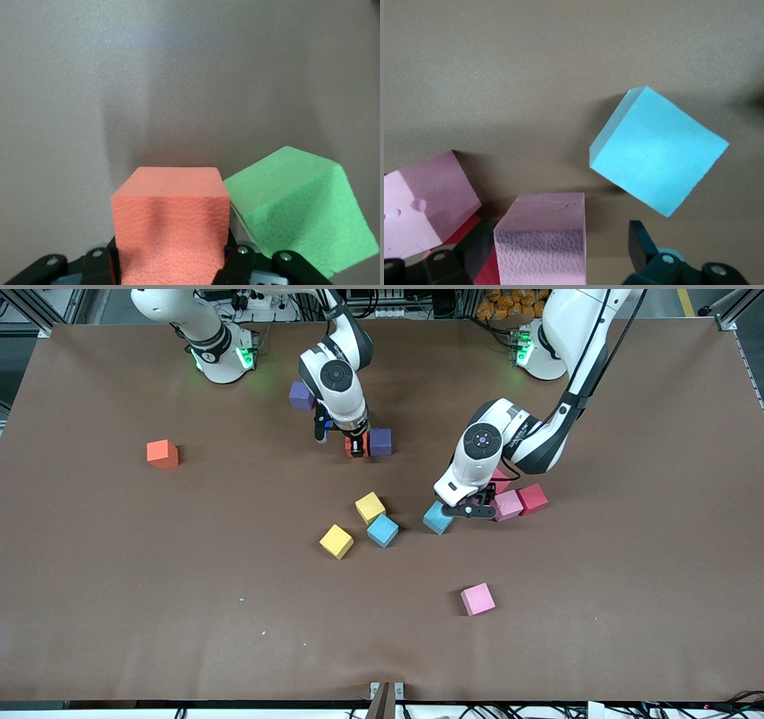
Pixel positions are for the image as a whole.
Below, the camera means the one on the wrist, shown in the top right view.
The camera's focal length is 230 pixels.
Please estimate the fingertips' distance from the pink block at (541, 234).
approx 1.9 centimetres
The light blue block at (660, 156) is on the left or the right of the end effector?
It's right for the light blue block at (660, 156).
